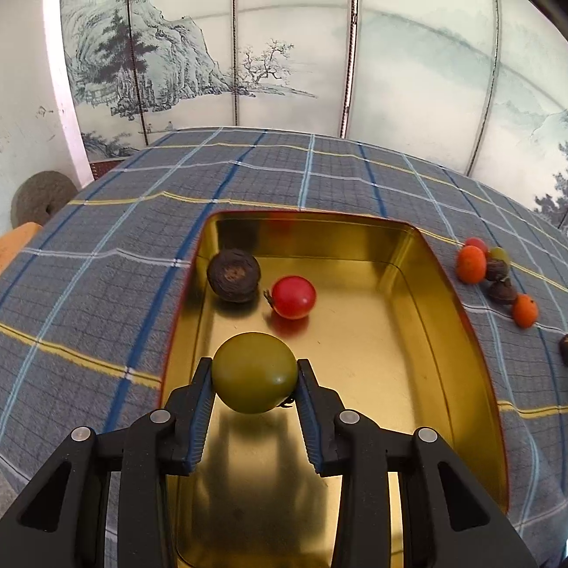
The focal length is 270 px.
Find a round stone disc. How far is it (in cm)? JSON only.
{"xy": [40, 199], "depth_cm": 104.1}
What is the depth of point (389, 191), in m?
0.338
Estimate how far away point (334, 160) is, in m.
0.403
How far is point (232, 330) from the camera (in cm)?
18.9
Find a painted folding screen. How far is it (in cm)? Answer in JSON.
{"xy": [252, 66], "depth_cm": 76.1}
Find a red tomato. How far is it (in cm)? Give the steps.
Position in the image: (293, 297)
Edge pixels: (275, 281), (309, 313)
Size in the image = √((309 − 275)² + (313 − 281)²) = 47 px
Real size ≈ 3.1 cm
Distance from the camera = focal length × real size ÷ size in the image = 270 × 3.1 ÷ 47 = 17.8 cm
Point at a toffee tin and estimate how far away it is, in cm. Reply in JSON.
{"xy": [405, 332], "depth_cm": 18.4}
